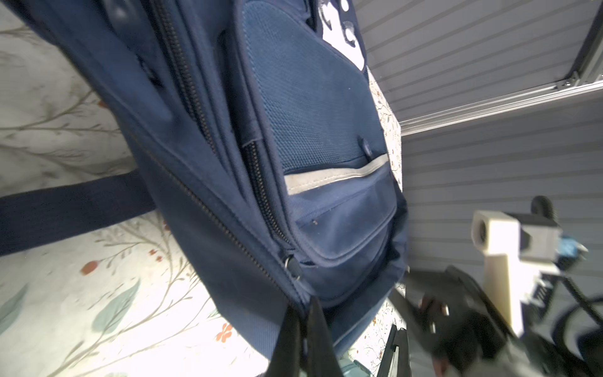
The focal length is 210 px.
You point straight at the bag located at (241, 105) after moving twenty-four millimetres to the left and seventy-seven millimetres up.
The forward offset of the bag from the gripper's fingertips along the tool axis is thirty-four millimetres.
